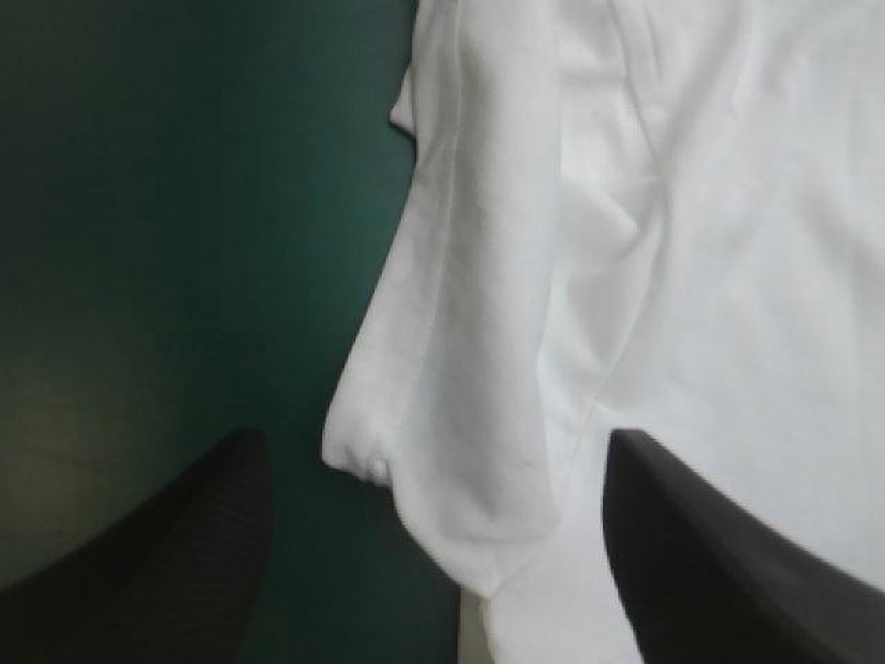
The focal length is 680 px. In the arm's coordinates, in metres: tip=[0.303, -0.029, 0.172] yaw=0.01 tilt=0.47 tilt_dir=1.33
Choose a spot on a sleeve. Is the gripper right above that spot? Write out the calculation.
Sleeve: pixel (434, 418)
Spot straight below the gripper: (408, 431)
Gap right in the image ≈ 0.008 m
Gap up in the image ≈ 0.004 m
Image right, in the arm's axes = (cos(yaw), sin(yaw)) = (cos(0.01), sin(0.01)) = (1.000, 0.010)
Image up, in the arm's axes = (-sin(yaw), cos(yaw)) = (-0.010, 1.000)
Move = gap right × image right + gap up × image up = 0.008 × (1.000, 0.010) + 0.004 × (-0.010, 1.000) = (0.008, 0.004) m
New position = tip + move = (0.303, -0.029) + (0.008, 0.004) = (0.311, -0.025) m
Distance to move = √(0.008² + 0.004²) = 0.009 m
Lined up (within 0.02 m)? 0.009 < 0.02, so yes
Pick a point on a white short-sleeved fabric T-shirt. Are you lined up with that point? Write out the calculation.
White short-sleeved fabric T-shirt: pixel (640, 238)
Spot straight below the gripper: (408, 431)
Gap right in the image ≈ 0.076 m
Gap up in the image ≈ 0.057 m
Image right, in the arm's axes = (cos(yaw), sin(yaw)) = (cos(0.01), sin(0.01)) = (1.000, 0.010)
Image up, in the arm's axes = (-sin(yaw), cos(yaw)) = (-0.010, 1.000)
Move = gap right × image right + gap up × image up = 0.076 × (1.000, 0.010) + 0.057 × (-0.010, 1.000) = (0.075, 0.058) m
New position = tip + move = (0.303, -0.029) + (0.075, 0.058) = (0.378, 0.029) m
Distance to move = √(0.075² + 0.058²) = 0.095 m
Lined up (within 0.02 m)? 0.095 ≥ 0.02, so no
